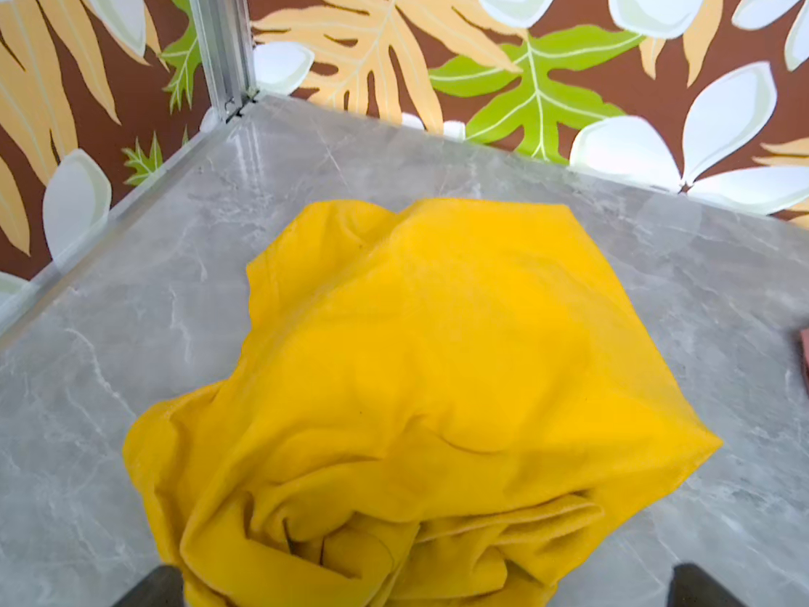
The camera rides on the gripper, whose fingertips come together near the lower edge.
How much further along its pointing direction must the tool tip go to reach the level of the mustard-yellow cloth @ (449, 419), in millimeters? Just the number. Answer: 125
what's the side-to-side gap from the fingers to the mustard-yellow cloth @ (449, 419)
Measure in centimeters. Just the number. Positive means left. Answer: -1.4
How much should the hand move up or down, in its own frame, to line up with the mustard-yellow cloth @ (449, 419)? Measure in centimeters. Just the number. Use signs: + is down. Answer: 5.5
